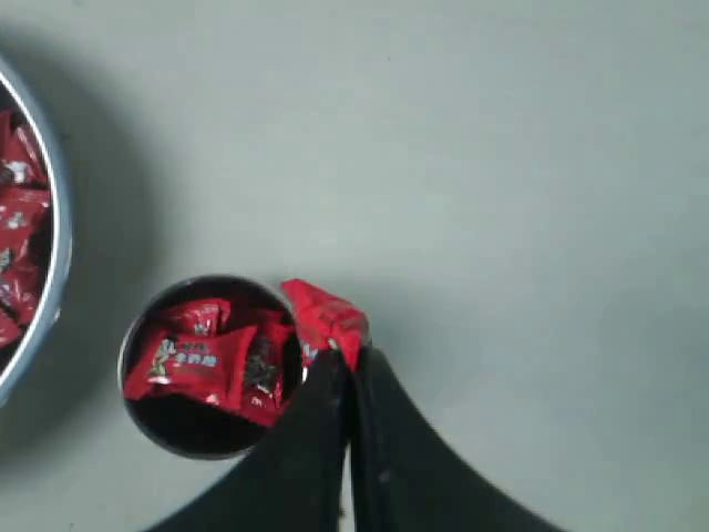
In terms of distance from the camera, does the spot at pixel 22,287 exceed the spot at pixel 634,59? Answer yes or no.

No.

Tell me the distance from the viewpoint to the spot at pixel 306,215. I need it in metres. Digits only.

0.290

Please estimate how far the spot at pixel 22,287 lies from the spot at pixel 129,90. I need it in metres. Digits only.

0.112

